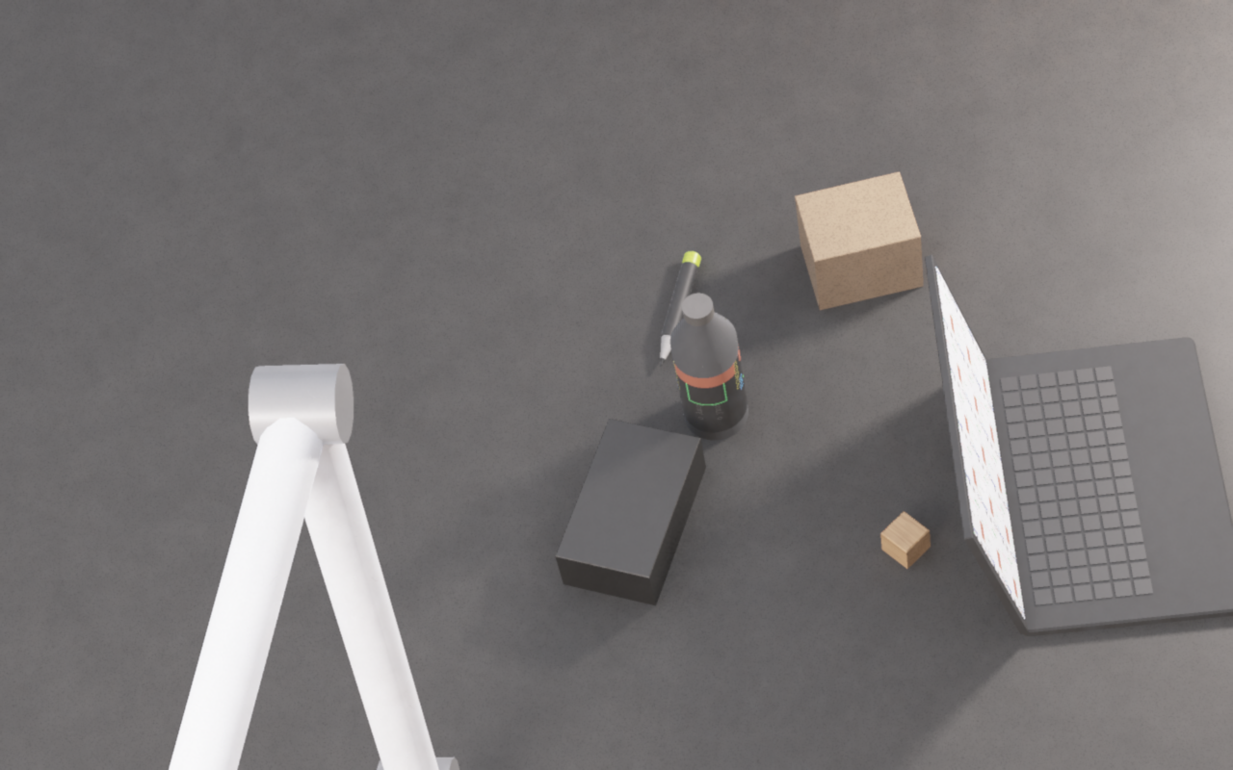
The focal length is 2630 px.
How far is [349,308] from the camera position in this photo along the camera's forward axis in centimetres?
283.0

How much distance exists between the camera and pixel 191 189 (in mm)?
2952

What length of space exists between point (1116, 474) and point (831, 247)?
0.37 metres

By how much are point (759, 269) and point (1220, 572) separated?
1.942 ft

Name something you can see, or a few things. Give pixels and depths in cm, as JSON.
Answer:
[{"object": "bottle", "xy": [708, 371], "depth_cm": 257.3}, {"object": "cube", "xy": [905, 540], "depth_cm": 254.4}]

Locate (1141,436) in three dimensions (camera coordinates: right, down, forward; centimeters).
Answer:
(51.8, 5.1, 260.1)

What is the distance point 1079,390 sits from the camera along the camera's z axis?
2.64m

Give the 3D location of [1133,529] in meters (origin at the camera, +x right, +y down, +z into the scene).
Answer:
(0.499, 0.140, 2.542)

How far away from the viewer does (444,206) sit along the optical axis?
9.486ft

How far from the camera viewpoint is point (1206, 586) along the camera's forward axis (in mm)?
2499

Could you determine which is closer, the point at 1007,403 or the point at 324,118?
the point at 1007,403

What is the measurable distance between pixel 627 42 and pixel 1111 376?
0.71m

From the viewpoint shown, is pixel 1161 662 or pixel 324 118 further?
pixel 324 118

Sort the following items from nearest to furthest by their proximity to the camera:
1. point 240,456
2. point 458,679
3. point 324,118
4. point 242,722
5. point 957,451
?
point 242,722, point 957,451, point 458,679, point 240,456, point 324,118

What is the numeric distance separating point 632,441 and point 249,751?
48.1cm

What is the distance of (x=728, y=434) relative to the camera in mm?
2672

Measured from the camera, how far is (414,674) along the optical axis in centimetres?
257.0

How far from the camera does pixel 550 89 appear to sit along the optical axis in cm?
296.5
